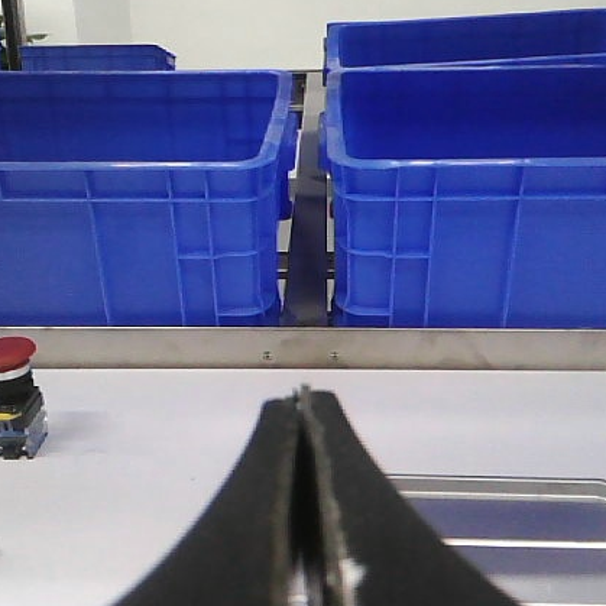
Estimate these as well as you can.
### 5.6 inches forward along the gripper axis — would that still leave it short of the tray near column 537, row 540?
yes

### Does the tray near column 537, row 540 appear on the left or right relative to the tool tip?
right

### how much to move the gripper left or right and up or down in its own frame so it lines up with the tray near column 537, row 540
right by 5.2 inches, down by 8.4 inches

